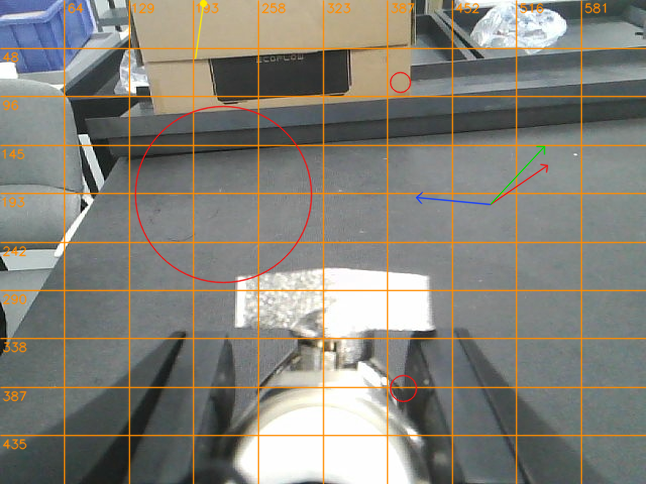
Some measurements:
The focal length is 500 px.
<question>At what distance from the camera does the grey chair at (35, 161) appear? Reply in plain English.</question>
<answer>I'd say 1.164 meters.</answer>
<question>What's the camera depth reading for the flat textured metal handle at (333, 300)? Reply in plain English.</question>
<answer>Close to 0.100 meters.</answer>
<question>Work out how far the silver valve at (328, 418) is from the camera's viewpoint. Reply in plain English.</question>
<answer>It's roughly 0.086 meters from the lens.</answer>
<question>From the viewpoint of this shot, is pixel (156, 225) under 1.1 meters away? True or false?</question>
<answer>true</answer>
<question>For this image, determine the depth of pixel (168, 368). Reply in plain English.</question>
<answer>It's roughly 0.099 meters from the lens.</answer>
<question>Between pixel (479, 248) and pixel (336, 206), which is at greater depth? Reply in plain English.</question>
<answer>I think pixel (336, 206).</answer>
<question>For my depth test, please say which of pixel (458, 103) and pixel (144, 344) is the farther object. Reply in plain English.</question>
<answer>The farther one is pixel (458, 103).</answer>
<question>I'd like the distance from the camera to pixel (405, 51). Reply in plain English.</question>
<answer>About 0.868 meters from the camera.</answer>
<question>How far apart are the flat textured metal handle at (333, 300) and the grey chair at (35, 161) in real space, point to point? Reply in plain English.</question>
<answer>The distance is about 1.252 meters.</answer>
